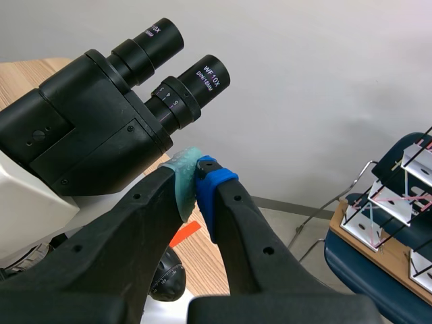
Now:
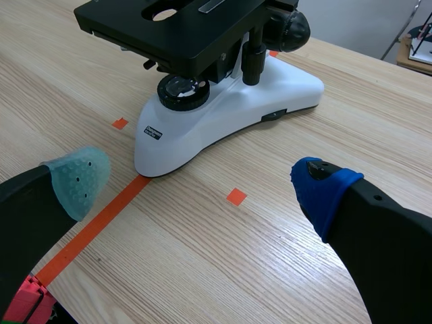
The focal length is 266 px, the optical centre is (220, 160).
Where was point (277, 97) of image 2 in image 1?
out of view
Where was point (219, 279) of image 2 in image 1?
out of view
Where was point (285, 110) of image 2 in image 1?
out of view
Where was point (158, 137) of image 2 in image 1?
out of view
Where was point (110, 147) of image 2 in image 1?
out of view
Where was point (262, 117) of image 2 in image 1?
out of view
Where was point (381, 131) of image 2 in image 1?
out of view
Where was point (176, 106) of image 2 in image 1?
out of view
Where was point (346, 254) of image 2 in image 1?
on the gripper
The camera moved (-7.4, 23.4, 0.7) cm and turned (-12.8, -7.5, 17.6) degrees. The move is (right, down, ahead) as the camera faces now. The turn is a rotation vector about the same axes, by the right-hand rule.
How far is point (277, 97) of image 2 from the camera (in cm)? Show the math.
Match in image 1: out of view, so can't triangulate
Depth: about 36.5 cm
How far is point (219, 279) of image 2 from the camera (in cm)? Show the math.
Match in image 1: out of view, so can't triangulate
Depth: about 27.6 cm
